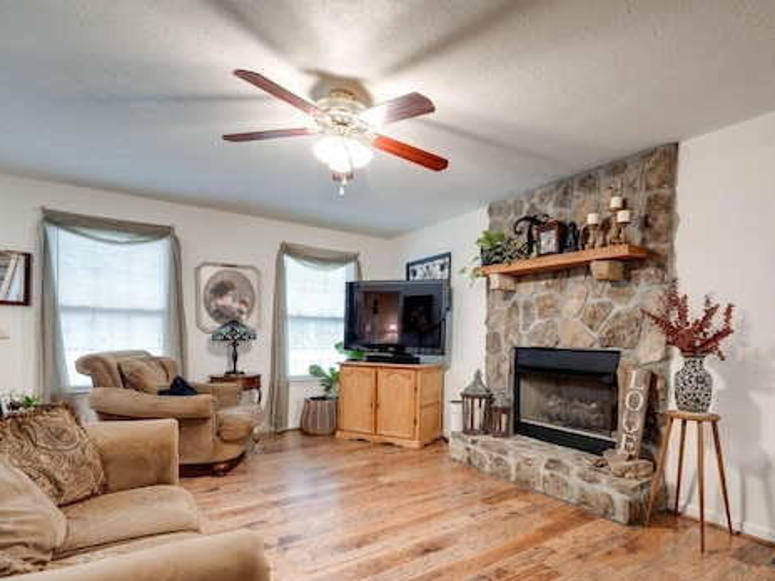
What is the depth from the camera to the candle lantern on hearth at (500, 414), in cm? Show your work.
Opposite edges: (501, 392), (500, 437)
True span parallel to the image plane ≈ 39.0 cm
Apparent span = √((501 - 500)² + (437 - 392)²) = 45 px
Focal length ≈ 430 px
Depth = focal length · true span / apparent span = 430 · 39.0 / 45 = 372.7 cm
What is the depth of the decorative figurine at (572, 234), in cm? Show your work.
Opposite edges: (573, 221), (571, 252)
True span parallel to the image plane ≈ 23.3 cm
Apparent span = √((573 - 571)² + (252 - 221)²) = 31 px
Depth = focal length · true span / apparent span = 430 · 23.3 / 31 = 323.2 cm
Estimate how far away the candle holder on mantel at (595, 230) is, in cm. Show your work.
Opposite edges: (594, 212), (594, 249)
True span parallel to the image plane ≈ 26.0 cm
Apparent span = 249 - 212 = 37 px
Depth = focal length · true span / apparent span = 430 · 26.0 / 37 = 302.2 cm
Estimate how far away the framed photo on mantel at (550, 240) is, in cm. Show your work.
Opposite edges: (550, 220), (550, 254)
True span parallel to the image plane ≈ 26.5 cm
Apparent span = 254 - 220 = 34 px
Depth = focal length · true span / apparent span = 430 · 26.5 / 34 = 335.1 cm
